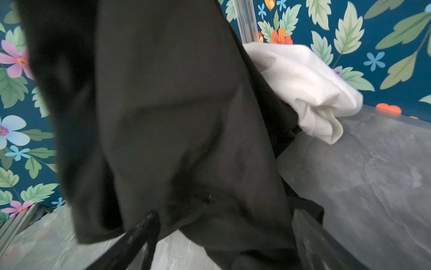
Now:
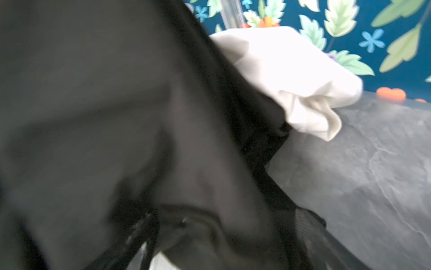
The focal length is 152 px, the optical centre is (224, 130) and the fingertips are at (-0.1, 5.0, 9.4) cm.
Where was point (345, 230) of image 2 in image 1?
[341, 221]
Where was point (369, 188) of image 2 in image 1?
[363, 188]
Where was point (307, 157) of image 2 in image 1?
[310, 158]
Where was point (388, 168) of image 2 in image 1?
[381, 173]
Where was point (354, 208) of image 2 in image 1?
[349, 203]
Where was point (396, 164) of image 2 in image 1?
[388, 169]
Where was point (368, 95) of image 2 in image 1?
[368, 109]
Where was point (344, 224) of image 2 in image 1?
[340, 216]
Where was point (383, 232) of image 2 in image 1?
[372, 223]
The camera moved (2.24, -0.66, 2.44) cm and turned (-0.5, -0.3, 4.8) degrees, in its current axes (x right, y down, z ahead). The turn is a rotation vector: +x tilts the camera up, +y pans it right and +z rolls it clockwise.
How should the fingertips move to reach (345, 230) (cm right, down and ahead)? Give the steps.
In image 1: (341, 221)
Lens distortion: small
With the camera's turn undone = (341, 221) rotated by (0.5, 0.3, -4.8) degrees = (349, 209)
Parallax in y = 209 − 230 = -21 px
Pixels from centre = 209 − 130 = 79 px
Depth = (focal length × move down − pixels from centre × move ahead) ÷ parallax = (152 × (-0.66) − 79 × 2.44) ÷ (-21) = (-100.32 − 192.76) ÷ (-21) = -293.08 ÷ (-21) = 14.0 cm
Right of the camera ≈ 11.2 cm
Down from the camera ≈ 8.7 cm
From the fingertips = (right, down, depth) − fingertips = (11.2, 8.7, 14.0) − (-0.1, 5.0, 9.4) = (11.3, 3.7, 4.6) cm
Between the fingers? no
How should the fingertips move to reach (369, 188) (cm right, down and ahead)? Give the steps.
In image 1: (363, 188)
Lens distortion: small, but non-square pixels can throw off triangulation
Estimated depth ≈ 14.7 cm
Right of the camera ≈ 14.1 cm
Down from the camera ≈ 5.3 cm
From the fingertips = (right, down, depth) − fingertips = (14.1, 5.3, 14.7) − (-0.1, 5.0, 9.4) = (14.2, 0.3, 5.3) cm
Between the fingers? no
